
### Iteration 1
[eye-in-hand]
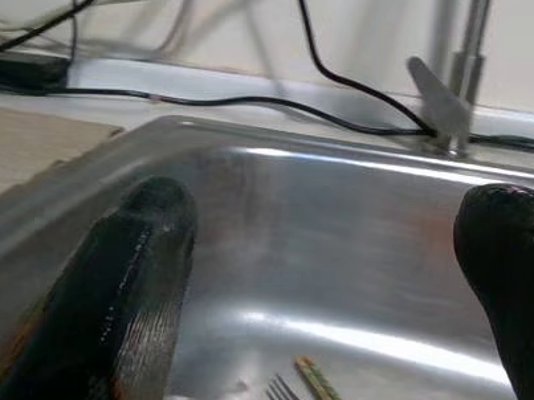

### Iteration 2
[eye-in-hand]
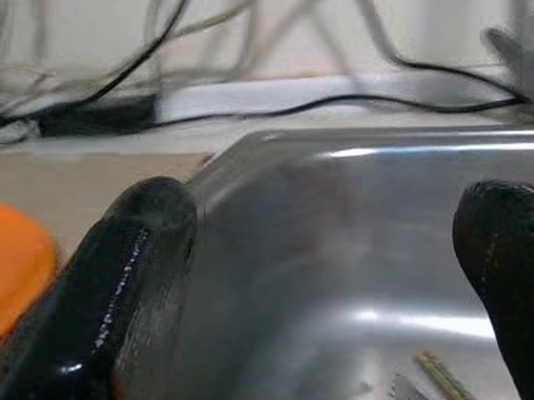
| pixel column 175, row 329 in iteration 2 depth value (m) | 0.093 |
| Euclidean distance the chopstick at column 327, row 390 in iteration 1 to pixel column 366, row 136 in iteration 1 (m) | 0.227 |
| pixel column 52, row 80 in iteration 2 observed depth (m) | 0.646 |
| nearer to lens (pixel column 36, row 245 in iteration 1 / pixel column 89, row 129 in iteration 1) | pixel column 36, row 245 in iteration 1 |
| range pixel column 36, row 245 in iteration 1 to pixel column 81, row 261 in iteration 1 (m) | 0.235 |
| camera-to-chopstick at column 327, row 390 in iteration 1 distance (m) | 0.424 |
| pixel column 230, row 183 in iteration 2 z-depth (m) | 0.407 |
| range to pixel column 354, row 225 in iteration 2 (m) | 0.449 |
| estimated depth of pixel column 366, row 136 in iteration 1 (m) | 0.497 |
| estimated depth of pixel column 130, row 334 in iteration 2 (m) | 0.064 |
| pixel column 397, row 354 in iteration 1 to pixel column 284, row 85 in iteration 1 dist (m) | 0.277 |
